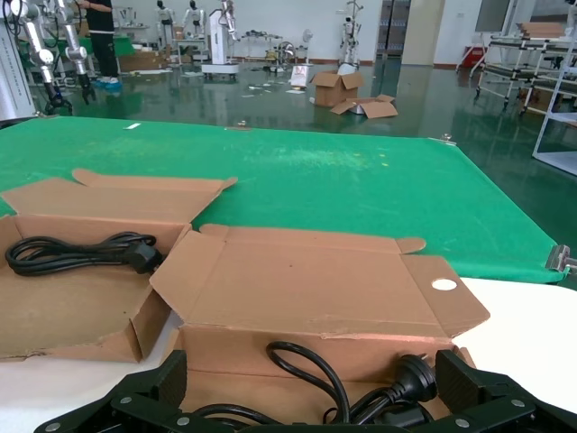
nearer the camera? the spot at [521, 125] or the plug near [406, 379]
plug near [406, 379]
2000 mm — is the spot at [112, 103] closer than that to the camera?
nope
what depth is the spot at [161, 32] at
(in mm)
5647
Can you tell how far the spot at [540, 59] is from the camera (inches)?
129.2
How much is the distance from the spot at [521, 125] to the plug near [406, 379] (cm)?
375.6
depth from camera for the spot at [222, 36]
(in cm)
522.1
